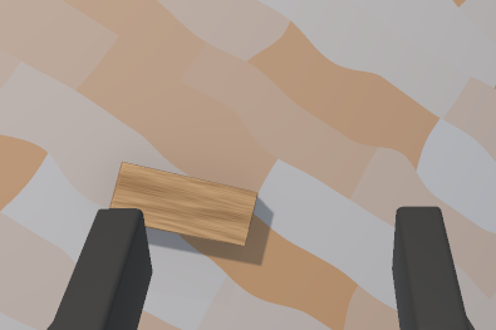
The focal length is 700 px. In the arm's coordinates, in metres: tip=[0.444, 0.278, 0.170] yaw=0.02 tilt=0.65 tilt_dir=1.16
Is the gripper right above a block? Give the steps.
Block: at (186, 203)
Going straight down, the gripper lands at: (173, 182)
Offset right in the picture ≈ 0.007 m
Offset up in the picture ≈ -0.011 m
Picture right, in the arm's axes = (cos(yaw), sin(yaw)) = (cos(0.02), sin(0.02)) = (1.000, 0.020)
Picture up, in the arm's axes = (-sin(yaw), cos(yaw)) = (-0.020, 1.000)
Move = offset right * picture right + offset up * picture up = 0.007 * (1.000, 0.020) + (-0.011) * (-0.020, 1.000) = (0.007, -0.011) m
Goal = tip + move = (0.444, 0.278) + (0.007, -0.011) = (0.451, 0.267) m
Distance to move = sqrt(0.007^2 + (-0.011)^2) = 0.013 m
Lined up (within 0.02 m)? 0.013 < 0.02, so yes
